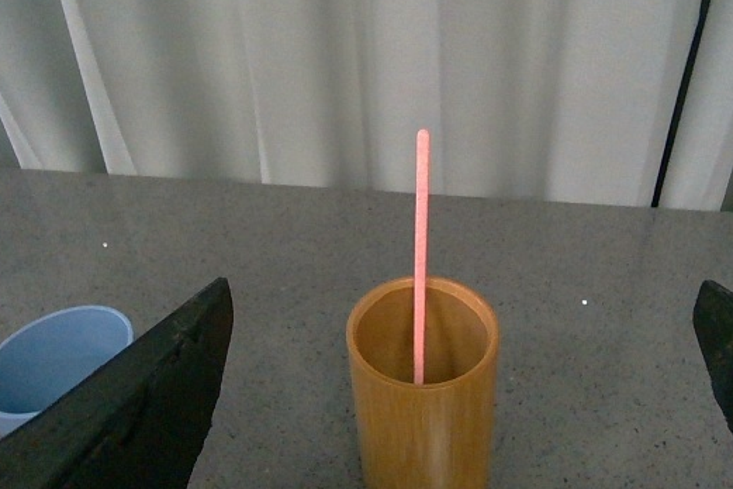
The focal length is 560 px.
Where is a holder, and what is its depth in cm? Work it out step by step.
Pixel: (421, 405)
Edge pixels: (353, 388), (494, 388)
Size in the image = 494 - 353 = 141 px
Actual size ≈ 7.1 cm
Distance = focal length · actual size / size in the image = 560 · 7.1 / 141 = 28.2 cm
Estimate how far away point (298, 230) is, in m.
0.590
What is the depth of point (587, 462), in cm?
35.8
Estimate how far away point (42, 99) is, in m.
0.664
